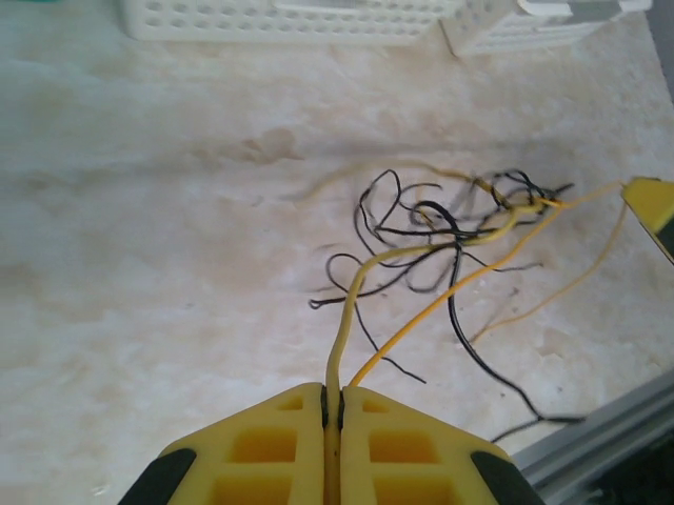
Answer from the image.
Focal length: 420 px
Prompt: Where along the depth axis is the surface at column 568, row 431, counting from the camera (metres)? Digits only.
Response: 0.372

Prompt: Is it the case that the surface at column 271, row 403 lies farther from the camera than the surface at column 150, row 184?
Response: No.

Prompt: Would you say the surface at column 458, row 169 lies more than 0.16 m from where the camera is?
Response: Yes.

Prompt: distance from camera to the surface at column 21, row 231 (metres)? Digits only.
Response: 0.228

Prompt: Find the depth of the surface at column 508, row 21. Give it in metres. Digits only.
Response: 0.342

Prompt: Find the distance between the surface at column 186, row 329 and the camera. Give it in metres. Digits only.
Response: 0.255

